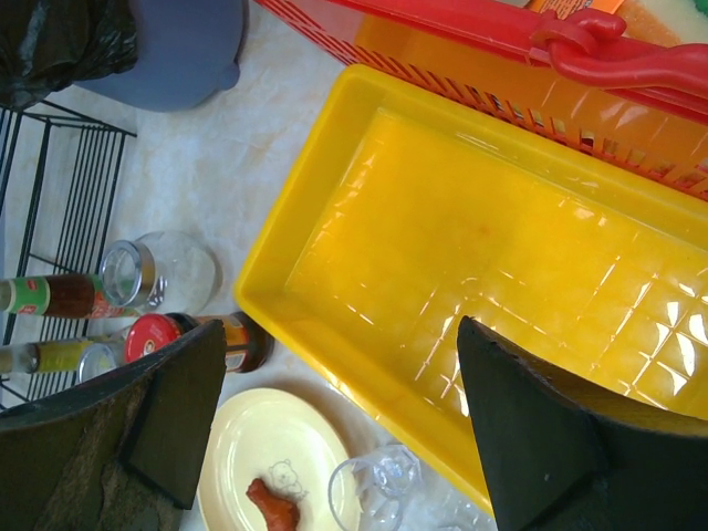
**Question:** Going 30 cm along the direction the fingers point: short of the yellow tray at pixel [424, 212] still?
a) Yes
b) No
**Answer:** b) No

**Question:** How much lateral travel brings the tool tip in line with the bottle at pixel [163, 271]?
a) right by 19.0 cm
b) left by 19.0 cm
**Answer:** b) left by 19.0 cm

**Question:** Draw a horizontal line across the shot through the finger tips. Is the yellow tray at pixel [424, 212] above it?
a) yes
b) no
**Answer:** a) yes

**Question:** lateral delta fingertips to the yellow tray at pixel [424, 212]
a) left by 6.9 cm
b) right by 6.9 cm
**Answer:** b) right by 6.9 cm

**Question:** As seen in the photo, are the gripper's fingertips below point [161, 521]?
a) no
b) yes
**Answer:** a) no

